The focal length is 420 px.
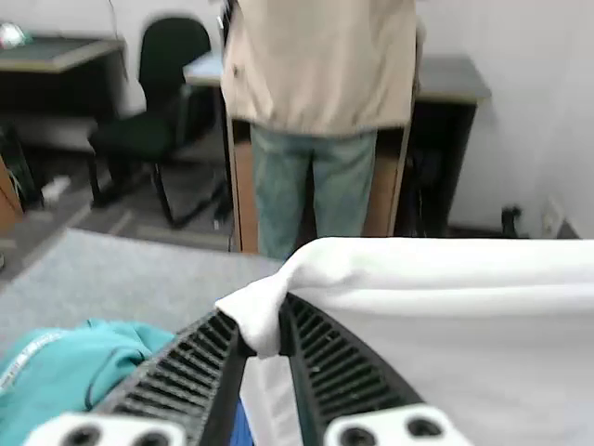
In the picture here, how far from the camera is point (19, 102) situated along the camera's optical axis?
7.395 ft

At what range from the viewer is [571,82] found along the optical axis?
1.477m

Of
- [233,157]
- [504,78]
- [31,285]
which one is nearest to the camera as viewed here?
[31,285]

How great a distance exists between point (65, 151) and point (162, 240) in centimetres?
98.8

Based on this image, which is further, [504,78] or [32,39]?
[32,39]

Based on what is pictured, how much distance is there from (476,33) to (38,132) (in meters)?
2.254

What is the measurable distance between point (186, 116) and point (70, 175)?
973mm

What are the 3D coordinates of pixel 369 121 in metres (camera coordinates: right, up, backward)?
(0.200, 0.236, -1.020)

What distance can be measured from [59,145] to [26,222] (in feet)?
1.948

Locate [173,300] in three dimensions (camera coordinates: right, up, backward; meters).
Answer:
(-0.161, -0.115, -0.600)

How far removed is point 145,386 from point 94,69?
2.386 meters

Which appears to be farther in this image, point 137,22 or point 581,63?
point 137,22

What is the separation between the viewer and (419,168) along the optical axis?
5.605 ft

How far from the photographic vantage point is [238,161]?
4.359ft

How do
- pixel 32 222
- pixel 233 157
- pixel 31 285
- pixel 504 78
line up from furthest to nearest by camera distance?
1. pixel 32 222
2. pixel 504 78
3. pixel 233 157
4. pixel 31 285

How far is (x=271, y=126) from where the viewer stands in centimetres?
104.8

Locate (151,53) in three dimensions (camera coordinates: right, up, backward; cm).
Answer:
(-63.6, 78.0, -200.1)

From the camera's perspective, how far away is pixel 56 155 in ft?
8.092

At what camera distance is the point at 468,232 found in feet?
6.109

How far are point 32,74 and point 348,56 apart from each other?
6.322 ft

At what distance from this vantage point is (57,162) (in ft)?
8.164

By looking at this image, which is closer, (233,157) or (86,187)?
(233,157)

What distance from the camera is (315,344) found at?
0.325ft
